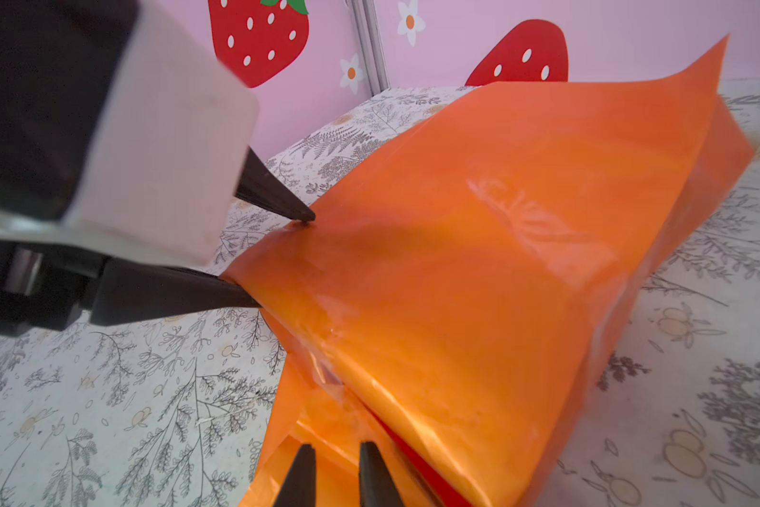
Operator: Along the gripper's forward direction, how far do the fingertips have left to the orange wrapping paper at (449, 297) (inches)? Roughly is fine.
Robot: 1 in.
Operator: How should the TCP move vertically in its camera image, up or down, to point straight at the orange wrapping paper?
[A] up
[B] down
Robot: A
